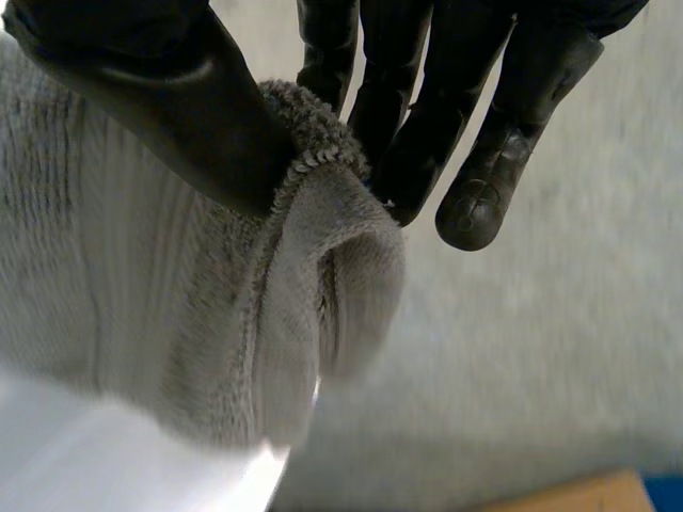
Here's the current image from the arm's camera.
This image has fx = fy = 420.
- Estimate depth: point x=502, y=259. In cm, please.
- I'd say 64.5 cm.
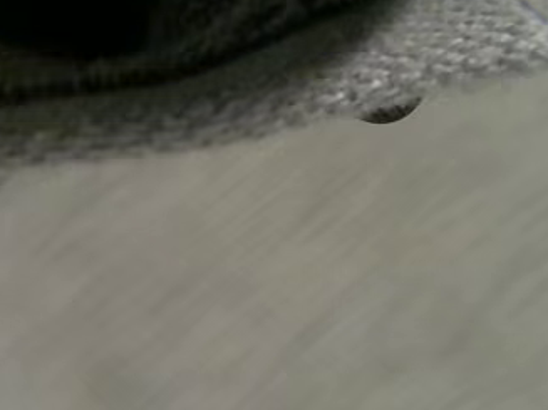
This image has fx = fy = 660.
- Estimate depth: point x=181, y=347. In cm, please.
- I'd say 55.8 cm.
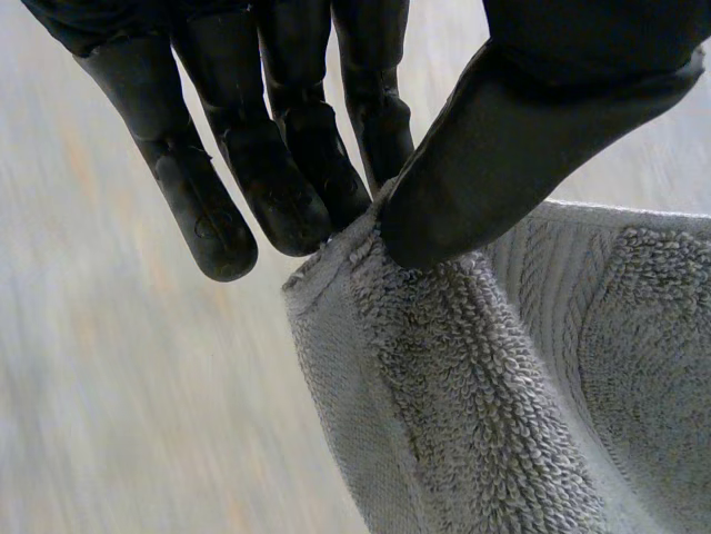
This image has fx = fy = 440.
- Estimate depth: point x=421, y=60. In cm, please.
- I'd say 64.9 cm.
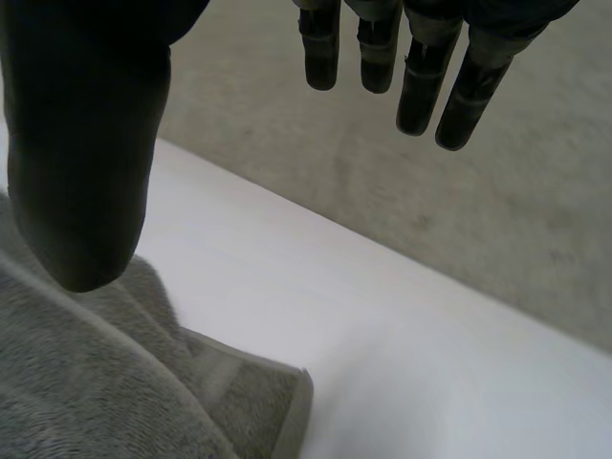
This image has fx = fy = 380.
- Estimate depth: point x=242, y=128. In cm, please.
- I'd say 83.1 cm.
